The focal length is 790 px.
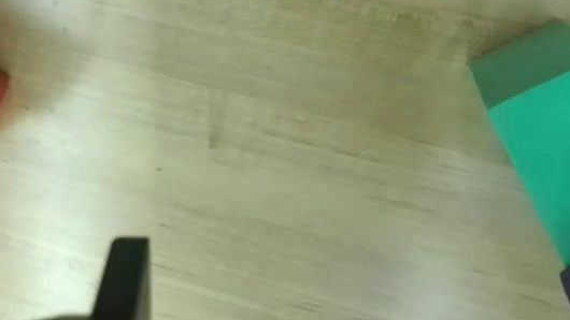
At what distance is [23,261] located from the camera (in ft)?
1.215

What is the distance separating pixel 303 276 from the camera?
354mm

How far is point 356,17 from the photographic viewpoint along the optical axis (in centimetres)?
31.9

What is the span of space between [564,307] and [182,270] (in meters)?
0.167

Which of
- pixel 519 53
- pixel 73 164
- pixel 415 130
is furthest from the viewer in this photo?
pixel 73 164

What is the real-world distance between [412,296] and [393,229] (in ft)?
0.108

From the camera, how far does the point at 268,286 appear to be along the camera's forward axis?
1.175ft

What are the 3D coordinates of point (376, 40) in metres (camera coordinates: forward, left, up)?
(0.321, -0.036, 0.048)

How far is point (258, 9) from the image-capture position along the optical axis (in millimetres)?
322

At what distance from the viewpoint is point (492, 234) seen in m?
0.338

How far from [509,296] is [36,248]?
0.710ft

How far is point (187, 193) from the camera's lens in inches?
13.77

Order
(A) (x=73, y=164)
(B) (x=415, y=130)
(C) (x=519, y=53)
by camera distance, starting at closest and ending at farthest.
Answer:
(C) (x=519, y=53) < (B) (x=415, y=130) < (A) (x=73, y=164)

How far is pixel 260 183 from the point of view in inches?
13.55

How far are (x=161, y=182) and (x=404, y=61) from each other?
0.117 meters

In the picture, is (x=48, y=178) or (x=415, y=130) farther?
(x=48, y=178)

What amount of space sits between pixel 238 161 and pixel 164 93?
0.142 ft

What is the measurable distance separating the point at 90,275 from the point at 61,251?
0.70 inches

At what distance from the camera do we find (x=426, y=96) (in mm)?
325

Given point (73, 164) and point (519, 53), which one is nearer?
point (519, 53)

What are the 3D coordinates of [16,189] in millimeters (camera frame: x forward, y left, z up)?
(360, 126, -14)

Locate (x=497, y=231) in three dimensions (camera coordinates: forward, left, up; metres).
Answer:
(0.338, -0.088, -0.030)

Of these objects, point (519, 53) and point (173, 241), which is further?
point (173, 241)
